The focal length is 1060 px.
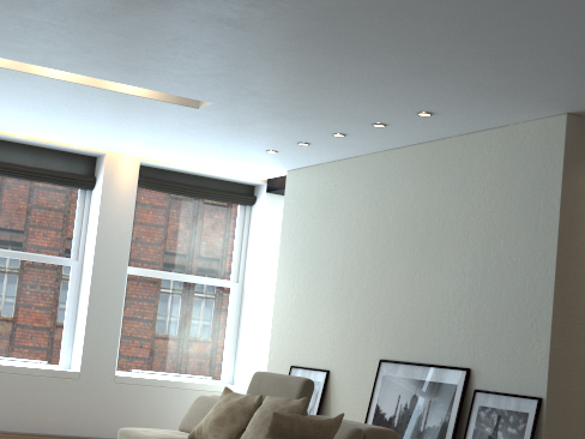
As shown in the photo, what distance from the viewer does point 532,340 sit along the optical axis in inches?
302

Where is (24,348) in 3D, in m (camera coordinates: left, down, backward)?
(2.82, 1.36, -11.01)

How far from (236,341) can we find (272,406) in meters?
4.98

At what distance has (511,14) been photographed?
18.9 ft

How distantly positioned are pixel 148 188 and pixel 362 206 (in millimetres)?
2972

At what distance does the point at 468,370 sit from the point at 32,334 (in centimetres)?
498

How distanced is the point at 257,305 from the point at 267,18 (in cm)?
625

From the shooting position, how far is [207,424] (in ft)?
25.4

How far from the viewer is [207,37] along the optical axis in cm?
664

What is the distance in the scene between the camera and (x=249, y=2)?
19.4ft

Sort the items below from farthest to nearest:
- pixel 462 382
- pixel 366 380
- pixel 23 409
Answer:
pixel 23 409, pixel 366 380, pixel 462 382

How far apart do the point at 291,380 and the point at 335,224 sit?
2888 mm

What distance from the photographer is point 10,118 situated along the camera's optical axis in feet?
32.1

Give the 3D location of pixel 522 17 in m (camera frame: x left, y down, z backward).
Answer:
(-1.21, -1.07, -5.78)

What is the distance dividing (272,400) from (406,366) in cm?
181

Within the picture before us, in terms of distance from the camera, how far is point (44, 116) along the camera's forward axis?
9.57 metres

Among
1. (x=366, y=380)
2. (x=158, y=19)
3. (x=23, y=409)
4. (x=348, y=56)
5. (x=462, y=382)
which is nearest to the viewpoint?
(x=158, y=19)

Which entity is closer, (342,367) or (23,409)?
(342,367)

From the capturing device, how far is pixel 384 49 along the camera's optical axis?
6580mm

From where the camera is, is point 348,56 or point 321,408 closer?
point 348,56

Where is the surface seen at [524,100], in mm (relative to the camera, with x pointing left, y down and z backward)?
(-1587, -819, -7481)

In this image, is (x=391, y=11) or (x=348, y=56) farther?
(x=348, y=56)

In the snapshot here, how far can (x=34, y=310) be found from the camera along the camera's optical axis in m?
11.1
